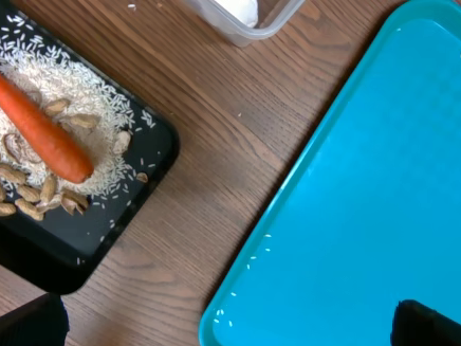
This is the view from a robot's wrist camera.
Right now, the black tray @ (52, 250) is 29 centimeters from the gripper tips.
For the fingers to line up with the teal tray @ (381, 232), the hand should shift 15 centimeters to the right.
The approach depth from the fingertips to the carrot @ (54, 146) is about 19 centimeters.
The scene depth at the teal tray @ (381, 232) is 35 centimeters.
Compared with the jaws, the carrot is off to the left.
